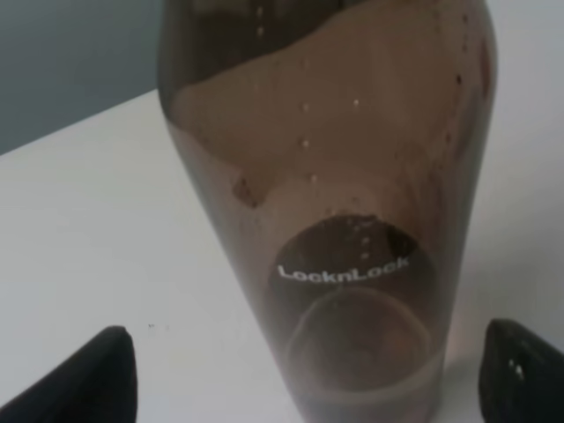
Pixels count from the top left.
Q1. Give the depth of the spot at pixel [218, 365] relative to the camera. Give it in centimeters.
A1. 24.3 centimeters

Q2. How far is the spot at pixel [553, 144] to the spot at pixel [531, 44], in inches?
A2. 3.6 inches

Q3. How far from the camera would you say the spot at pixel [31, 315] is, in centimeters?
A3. 27.8 centimeters

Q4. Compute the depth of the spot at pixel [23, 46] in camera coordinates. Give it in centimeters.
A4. 45.4 centimeters

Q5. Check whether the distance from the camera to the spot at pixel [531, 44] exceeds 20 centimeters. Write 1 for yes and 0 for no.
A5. 1

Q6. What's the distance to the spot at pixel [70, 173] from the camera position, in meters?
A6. 0.345 meters

